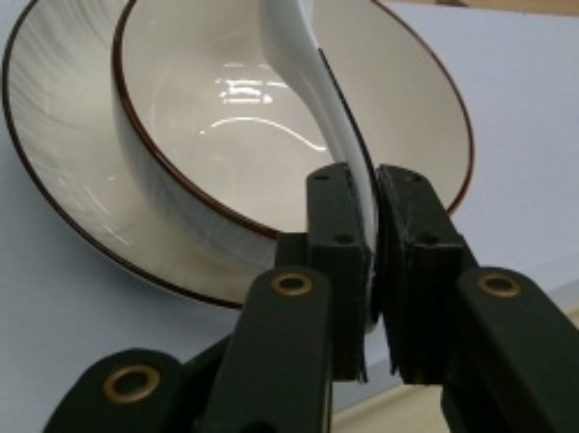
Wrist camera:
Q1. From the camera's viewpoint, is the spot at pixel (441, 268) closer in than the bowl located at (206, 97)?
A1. yes

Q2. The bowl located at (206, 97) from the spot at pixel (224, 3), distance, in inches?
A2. about 1.5 in

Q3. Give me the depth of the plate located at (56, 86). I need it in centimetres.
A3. about 18.2 cm

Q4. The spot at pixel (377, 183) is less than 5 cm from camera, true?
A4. no

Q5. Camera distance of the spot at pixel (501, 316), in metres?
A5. about 0.066 m

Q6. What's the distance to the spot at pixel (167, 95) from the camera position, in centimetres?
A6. about 18.4 cm

